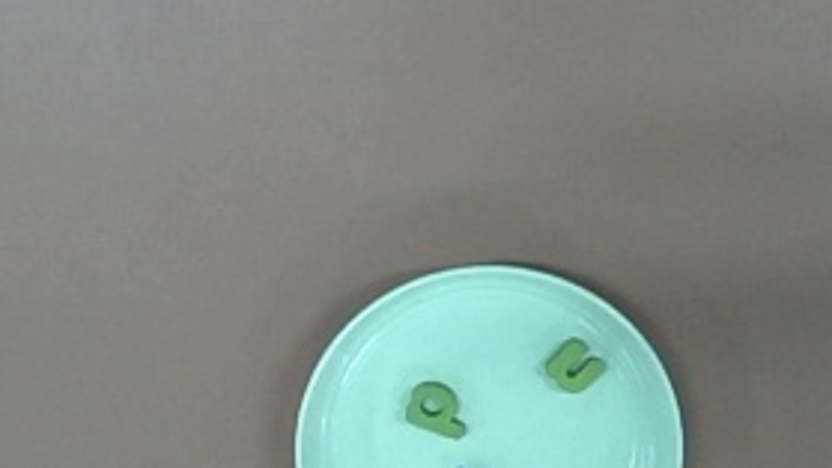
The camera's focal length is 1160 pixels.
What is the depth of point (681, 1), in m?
0.58
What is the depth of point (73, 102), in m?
0.59
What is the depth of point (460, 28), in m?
0.58
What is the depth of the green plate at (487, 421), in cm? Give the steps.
Physical size ≈ 19.8 cm
Edges: (299, 448), (681, 448)
Apparent size = 681 - 299 = 382 px
Depth = focal length * physical size / apparent size = 1160 * 19.8 / 382 = 60.1 cm
